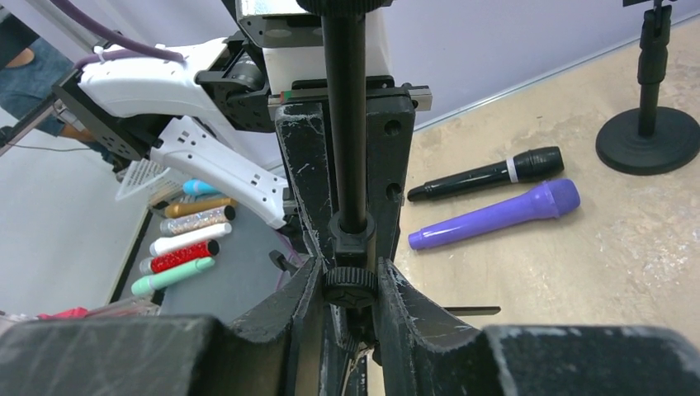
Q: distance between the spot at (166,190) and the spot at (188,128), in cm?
79.1 centimeters.
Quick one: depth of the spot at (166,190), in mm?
1139 millimeters.
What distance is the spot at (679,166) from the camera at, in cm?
43.5 centimeters.
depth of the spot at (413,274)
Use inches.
21.1 inches.
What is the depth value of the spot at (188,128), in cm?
45.5 centimeters.
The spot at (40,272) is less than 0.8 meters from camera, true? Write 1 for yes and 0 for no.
0
